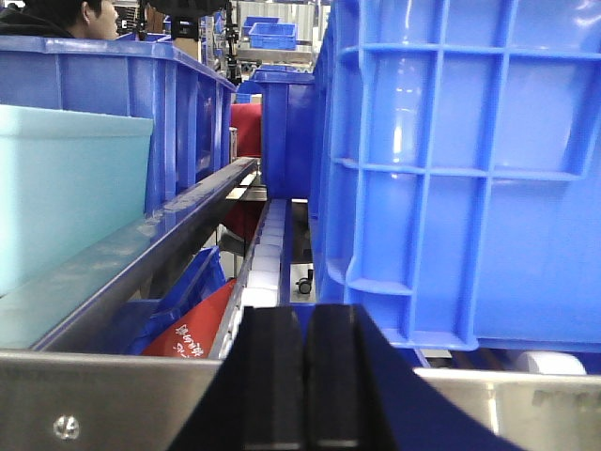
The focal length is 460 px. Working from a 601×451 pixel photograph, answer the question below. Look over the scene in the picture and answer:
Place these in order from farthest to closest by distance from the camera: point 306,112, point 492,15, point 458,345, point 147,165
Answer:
point 306,112 > point 147,165 > point 458,345 > point 492,15

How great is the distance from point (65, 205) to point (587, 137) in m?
0.308

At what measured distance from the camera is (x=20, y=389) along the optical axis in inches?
7.19

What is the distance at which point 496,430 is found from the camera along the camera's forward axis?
191 mm

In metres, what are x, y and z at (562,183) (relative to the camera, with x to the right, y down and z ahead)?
(0.122, -0.014, 0.218)

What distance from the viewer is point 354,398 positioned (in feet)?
0.261

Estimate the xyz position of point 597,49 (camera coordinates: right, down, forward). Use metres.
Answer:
(0.121, -0.067, 0.190)

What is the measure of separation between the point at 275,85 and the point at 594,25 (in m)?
0.462

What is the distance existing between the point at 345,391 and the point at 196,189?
519 millimetres

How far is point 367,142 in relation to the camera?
212 millimetres

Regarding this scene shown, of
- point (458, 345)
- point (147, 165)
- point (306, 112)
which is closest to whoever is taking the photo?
point (458, 345)

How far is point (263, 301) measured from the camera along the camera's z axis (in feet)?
1.091

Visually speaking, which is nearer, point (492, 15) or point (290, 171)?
point (492, 15)

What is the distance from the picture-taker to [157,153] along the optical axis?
1.582 ft

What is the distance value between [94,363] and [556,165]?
21.7 centimetres

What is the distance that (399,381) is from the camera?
7.9 centimetres

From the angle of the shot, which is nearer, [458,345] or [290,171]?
[458,345]

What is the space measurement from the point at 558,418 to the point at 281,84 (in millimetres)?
516

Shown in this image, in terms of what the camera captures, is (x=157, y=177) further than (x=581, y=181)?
Yes

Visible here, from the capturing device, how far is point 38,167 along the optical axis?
0.279m

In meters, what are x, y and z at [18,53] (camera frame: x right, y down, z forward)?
(-0.265, -0.151, 0.441)

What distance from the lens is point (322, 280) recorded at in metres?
0.272

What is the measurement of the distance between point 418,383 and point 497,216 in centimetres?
16.6
